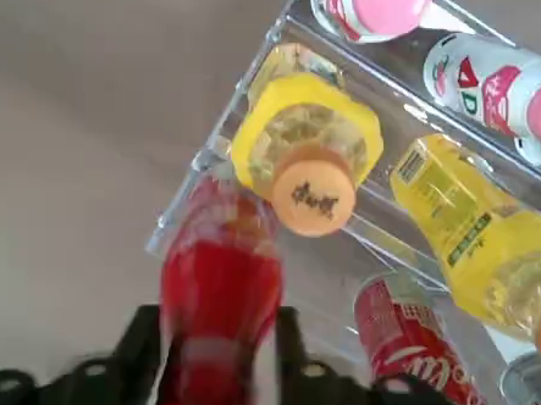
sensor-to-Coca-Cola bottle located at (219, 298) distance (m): 0.145
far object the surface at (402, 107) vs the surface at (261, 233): surface at (402, 107)
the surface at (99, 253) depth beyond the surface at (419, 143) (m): 0.172
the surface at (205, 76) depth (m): 0.451
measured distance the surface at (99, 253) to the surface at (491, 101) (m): 0.422
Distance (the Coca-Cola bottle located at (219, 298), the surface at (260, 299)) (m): 0.015
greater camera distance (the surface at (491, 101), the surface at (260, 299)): surface at (491, 101)
